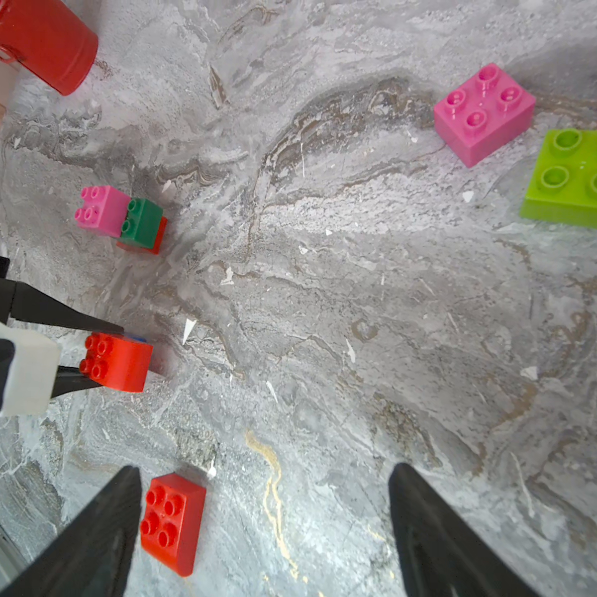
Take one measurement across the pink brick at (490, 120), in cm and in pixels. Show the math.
Real span ≈ 3.6 cm
Opposite edges: (462, 84), (507, 142)
Apparent span = √((507 - 462)² + (142 - 84)²) = 73 px
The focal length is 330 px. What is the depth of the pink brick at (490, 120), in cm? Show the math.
Depth = focal length × real span / apparent span = 330 × 3.6 / 73 = 16.3 cm
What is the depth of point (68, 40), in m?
0.421
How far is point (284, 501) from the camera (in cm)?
19.4
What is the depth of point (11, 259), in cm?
44.7
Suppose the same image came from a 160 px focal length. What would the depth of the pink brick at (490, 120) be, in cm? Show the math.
Depth = focal length × real span / apparent span = 160 × 3.6 / 73 = 7.9 cm
